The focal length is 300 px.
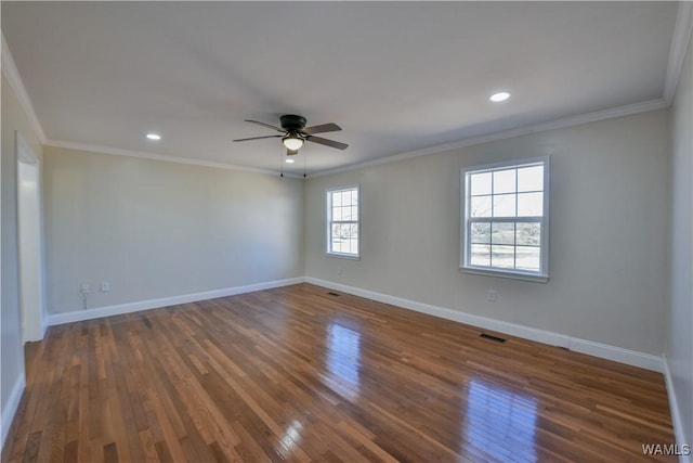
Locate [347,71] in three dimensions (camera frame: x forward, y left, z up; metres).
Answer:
(2.20, 0.00, 1.17)

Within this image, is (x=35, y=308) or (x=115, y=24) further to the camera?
(x=35, y=308)

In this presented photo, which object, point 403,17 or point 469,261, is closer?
point 403,17

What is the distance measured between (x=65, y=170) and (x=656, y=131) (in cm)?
679

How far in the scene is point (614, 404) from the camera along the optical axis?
2.24m

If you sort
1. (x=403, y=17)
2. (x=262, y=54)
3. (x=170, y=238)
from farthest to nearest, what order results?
(x=170, y=238) → (x=262, y=54) → (x=403, y=17)

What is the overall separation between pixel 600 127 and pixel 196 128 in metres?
4.31

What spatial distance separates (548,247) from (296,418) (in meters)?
3.09

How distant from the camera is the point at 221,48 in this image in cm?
191

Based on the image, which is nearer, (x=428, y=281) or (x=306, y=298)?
(x=428, y=281)

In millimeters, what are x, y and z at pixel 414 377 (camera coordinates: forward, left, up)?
(2643, -596, -1287)

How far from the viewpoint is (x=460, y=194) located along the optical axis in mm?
4113

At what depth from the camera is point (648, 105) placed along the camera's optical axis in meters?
2.74

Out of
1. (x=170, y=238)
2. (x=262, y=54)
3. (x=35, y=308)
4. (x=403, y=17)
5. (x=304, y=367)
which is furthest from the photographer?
(x=170, y=238)

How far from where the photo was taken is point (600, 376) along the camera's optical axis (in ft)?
8.69

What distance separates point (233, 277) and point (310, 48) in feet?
15.3

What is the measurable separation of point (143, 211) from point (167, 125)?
197cm

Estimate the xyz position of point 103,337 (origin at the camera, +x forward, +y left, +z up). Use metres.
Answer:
(3.57, 2.89, -1.26)

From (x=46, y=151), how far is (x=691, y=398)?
21.5ft

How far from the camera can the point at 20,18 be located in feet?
5.34

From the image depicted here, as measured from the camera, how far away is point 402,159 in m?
4.81

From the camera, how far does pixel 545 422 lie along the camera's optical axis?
6.76 ft

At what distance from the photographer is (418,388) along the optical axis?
2.47 m
